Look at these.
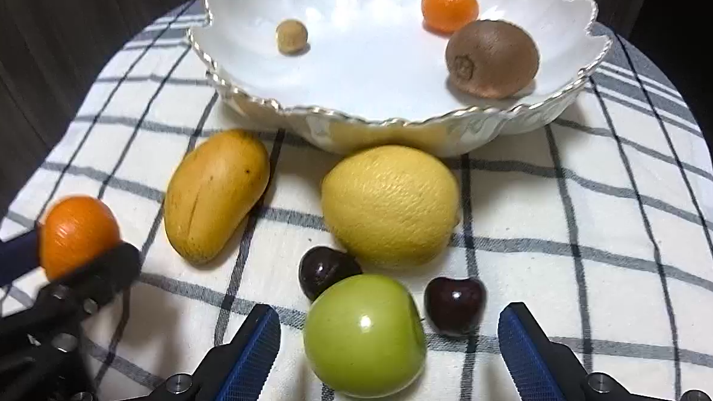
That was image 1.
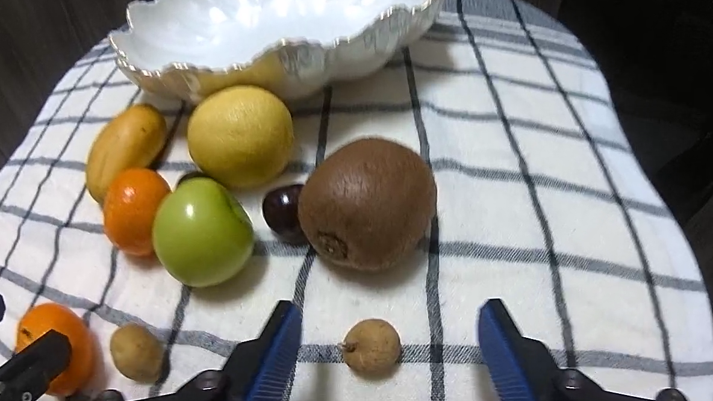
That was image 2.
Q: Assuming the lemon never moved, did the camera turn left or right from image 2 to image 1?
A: left
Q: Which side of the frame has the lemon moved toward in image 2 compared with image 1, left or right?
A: left
